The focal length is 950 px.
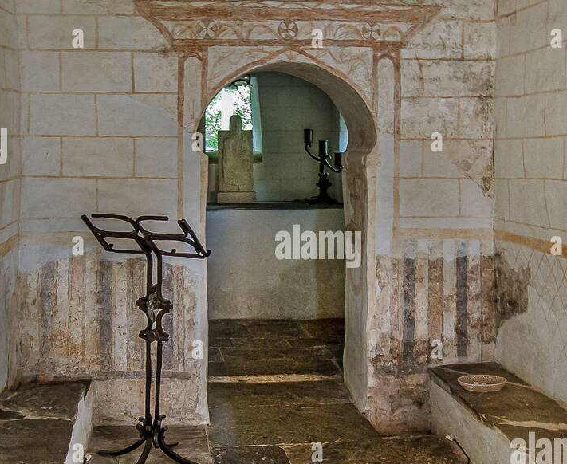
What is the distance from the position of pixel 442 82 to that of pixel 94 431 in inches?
120

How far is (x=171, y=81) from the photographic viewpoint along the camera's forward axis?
19.0ft

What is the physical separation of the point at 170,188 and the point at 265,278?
360cm

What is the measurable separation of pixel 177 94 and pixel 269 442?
217cm

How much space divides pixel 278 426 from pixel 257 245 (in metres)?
3.59

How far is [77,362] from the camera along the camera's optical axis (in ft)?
19.0

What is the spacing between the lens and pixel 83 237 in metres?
5.77

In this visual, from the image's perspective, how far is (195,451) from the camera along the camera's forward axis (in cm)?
544

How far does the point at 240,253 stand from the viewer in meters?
9.33

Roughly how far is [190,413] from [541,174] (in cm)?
259

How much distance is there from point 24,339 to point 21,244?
57 cm

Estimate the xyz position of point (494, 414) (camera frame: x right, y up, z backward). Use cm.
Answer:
(112, -96, -492)

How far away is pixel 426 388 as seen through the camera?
19.9 feet

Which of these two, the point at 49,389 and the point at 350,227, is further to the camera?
the point at 350,227

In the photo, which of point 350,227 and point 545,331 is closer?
point 545,331

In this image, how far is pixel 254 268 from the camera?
9.32m

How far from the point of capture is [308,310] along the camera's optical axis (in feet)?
30.3

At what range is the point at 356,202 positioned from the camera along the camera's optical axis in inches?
250

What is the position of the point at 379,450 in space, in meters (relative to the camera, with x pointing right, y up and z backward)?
(0.57, -1.28, -5.49)

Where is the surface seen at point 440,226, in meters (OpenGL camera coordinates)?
(1.00, 0.04, -6.01)
